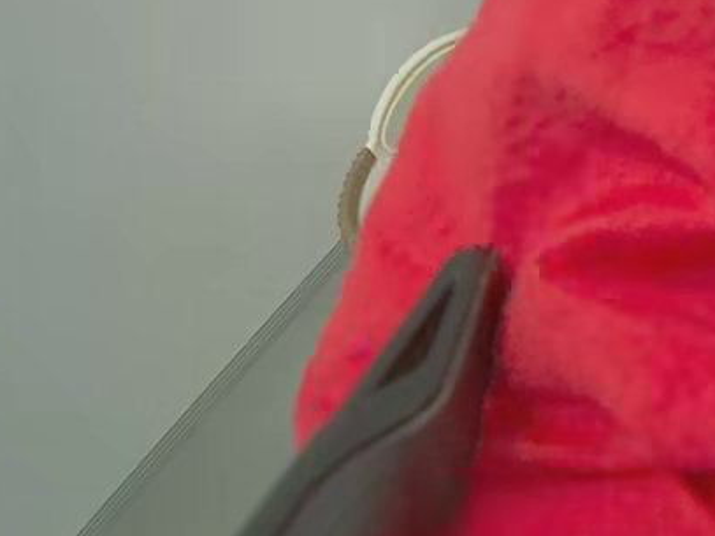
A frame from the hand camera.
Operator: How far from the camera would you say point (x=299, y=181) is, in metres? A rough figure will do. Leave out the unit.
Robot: 0.63
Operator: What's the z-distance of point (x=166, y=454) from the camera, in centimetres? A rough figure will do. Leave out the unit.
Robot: 71
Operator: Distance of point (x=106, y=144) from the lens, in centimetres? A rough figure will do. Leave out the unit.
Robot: 57
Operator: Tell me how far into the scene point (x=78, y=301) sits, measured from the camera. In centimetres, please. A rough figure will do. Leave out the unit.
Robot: 61
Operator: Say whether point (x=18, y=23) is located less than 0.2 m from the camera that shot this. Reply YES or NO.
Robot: NO
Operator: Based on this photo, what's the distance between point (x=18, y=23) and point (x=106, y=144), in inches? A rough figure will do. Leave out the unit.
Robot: 3
